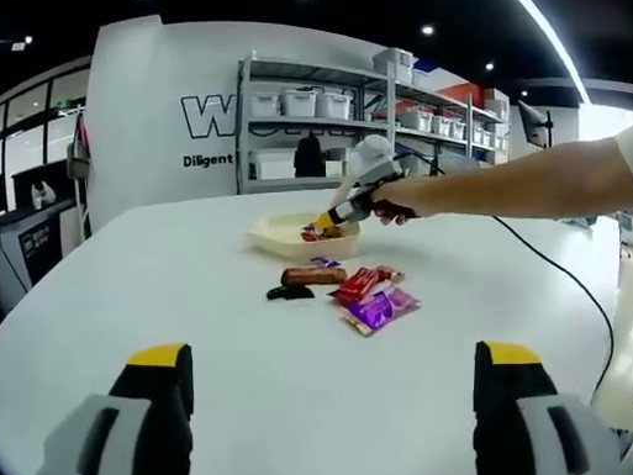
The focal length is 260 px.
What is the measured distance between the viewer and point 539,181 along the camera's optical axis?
21.9 cm

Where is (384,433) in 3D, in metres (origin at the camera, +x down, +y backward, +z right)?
(0.126, -0.128, 0.041)

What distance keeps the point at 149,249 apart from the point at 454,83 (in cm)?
474.3

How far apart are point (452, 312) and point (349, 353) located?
0.132 meters

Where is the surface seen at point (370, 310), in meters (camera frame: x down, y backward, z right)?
(0.074, -0.253, 0.054)

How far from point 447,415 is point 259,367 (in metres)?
0.150

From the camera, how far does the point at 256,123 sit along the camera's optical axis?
2426mm

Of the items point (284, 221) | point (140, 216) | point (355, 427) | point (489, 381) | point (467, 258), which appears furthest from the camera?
point (140, 216)

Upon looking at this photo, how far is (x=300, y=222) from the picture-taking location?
1.853 feet

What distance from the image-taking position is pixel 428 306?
0.273 metres

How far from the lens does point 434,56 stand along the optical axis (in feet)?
9.971

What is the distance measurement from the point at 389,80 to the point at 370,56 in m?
0.857

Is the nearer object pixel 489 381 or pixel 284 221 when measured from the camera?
pixel 489 381

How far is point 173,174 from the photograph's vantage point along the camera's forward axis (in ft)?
7.398

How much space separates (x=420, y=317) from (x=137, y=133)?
9.108ft

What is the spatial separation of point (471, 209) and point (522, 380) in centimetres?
30.0

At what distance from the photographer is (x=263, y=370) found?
0.188 meters

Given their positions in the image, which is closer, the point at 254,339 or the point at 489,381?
the point at 489,381

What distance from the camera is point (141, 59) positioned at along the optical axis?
1701 millimetres

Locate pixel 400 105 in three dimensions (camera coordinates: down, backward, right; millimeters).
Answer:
(-1778, -3062, 1112)

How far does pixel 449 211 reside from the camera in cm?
34.1

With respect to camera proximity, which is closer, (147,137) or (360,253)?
(360,253)

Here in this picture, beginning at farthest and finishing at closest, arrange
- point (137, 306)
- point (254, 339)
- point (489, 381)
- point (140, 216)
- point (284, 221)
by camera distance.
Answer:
point (140, 216) > point (284, 221) > point (137, 306) > point (254, 339) > point (489, 381)
